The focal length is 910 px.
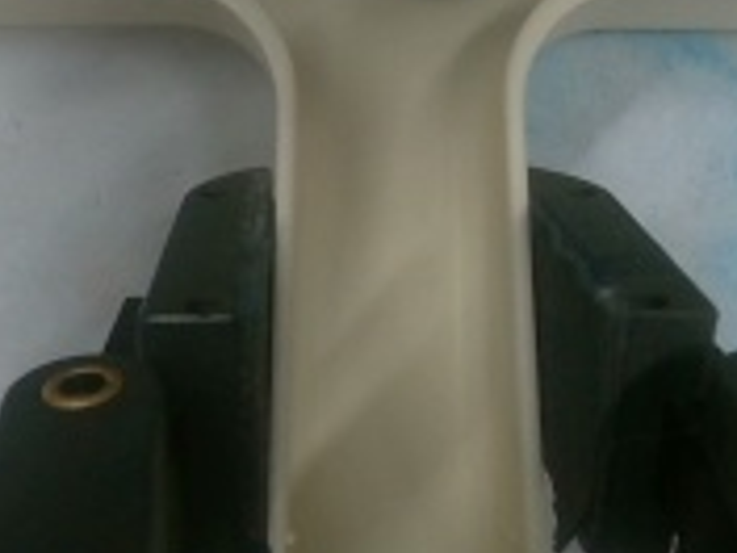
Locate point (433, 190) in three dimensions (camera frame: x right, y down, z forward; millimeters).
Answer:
(7, -10, 104)

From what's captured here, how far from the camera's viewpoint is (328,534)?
0.319 feet

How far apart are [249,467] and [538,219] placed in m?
0.038

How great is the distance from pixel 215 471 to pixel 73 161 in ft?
0.175

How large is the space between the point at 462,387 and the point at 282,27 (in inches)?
1.82

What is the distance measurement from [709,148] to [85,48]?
7.9 cm

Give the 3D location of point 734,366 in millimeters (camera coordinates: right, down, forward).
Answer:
(30, 7, 75)

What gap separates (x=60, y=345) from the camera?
109 mm

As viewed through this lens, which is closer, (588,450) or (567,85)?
(588,450)

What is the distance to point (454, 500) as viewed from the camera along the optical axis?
98 millimetres

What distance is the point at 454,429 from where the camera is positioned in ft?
0.327

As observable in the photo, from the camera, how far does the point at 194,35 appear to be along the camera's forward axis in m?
0.109

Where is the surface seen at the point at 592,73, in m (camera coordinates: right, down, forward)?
(0.027, -0.025, 0.113)

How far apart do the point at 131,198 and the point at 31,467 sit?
5.5 centimetres

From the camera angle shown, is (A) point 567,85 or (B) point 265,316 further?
(A) point 567,85

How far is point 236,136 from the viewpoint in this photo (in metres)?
0.108

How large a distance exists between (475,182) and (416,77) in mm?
14

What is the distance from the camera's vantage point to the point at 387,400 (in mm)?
100

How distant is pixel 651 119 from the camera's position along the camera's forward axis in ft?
0.375

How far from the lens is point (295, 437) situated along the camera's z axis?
99mm
